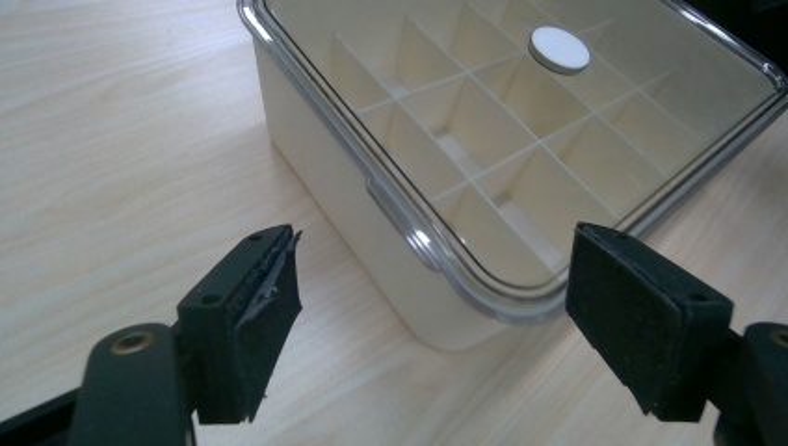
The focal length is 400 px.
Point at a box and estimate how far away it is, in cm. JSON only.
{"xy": [519, 140], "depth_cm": 24.0}
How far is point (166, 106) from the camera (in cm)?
24.7
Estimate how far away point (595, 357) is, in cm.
22.2
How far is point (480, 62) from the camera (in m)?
0.30
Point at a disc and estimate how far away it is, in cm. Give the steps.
Location: (558, 49)
Edges: (529, 36), (586, 64)
Apparent span = sqrt((586 - 529)^2 + (64 - 36)^2) = 64 px
True span: about 3.5 cm
Depth = focal length * true span / apparent span = 400 * 3.5 / 64 = 21.9 cm
